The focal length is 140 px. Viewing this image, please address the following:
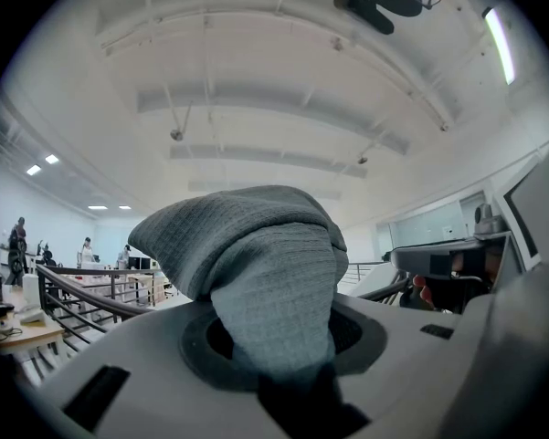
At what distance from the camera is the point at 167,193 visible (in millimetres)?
3075

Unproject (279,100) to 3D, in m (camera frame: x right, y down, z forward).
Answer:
(0.068, -1.940, 1.840)

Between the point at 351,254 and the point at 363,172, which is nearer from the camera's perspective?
the point at 363,172

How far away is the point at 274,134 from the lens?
2650mm

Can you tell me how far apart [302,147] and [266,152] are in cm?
89.8

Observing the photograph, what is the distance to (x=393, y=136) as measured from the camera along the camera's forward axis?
222.1 centimetres

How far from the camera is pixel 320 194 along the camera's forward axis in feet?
16.222

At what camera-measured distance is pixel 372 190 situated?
3.777 meters

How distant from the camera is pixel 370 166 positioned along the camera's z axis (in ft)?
11.152

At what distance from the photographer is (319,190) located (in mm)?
4918

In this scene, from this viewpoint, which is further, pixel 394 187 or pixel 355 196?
pixel 355 196

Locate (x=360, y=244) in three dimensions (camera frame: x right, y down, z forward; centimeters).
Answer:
(300.7, 86.7, 428.5)

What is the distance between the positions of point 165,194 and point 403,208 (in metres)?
6.094

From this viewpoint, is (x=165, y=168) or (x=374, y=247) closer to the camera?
(x=165, y=168)

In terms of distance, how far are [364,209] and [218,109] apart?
4747 millimetres

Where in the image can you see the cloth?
(262,263)

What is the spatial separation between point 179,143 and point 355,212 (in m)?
5.617

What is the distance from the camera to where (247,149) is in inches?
121.27
